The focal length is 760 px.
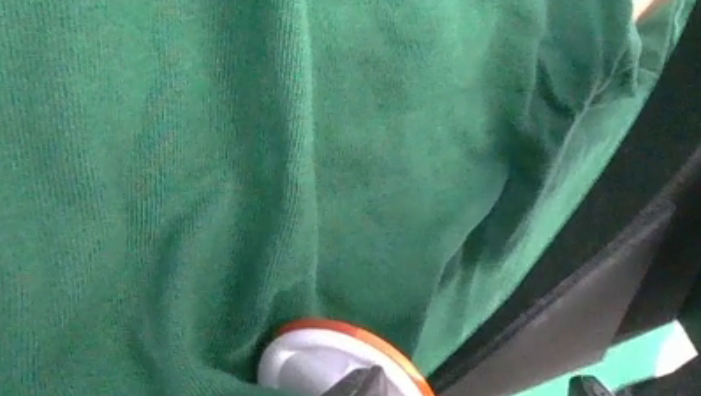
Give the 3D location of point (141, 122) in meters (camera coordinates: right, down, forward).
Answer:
(-0.032, -0.012, 0.130)

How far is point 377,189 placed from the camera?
0.567 feet

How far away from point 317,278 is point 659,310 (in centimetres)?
8.1

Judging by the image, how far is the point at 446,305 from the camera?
20.4 centimetres

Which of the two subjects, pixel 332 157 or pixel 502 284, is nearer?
pixel 332 157

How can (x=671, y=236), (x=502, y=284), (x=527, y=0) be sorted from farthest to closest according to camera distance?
(x=502, y=284) > (x=527, y=0) > (x=671, y=236)

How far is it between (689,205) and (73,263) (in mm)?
110

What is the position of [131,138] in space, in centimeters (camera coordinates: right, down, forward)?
(-3.3, -0.9, 13.0)

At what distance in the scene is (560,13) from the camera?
0.195m

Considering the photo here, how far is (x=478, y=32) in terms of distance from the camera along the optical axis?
178mm

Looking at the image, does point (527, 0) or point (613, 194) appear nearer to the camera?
point (613, 194)

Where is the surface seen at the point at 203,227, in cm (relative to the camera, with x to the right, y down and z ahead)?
(-2.5, 0.6, 14.4)

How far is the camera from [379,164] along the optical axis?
17.1 cm

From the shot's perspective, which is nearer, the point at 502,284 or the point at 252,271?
the point at 252,271

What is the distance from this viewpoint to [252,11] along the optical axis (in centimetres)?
13.6

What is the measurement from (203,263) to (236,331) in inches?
0.68

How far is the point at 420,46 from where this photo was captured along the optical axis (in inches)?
6.57

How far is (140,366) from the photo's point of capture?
14.4cm

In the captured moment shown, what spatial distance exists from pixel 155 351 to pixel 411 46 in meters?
0.079

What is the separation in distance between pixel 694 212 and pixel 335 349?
78mm

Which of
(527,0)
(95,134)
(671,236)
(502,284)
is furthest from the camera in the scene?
(502,284)

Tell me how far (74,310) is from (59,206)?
1.8 centimetres

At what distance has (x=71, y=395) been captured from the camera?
136 millimetres
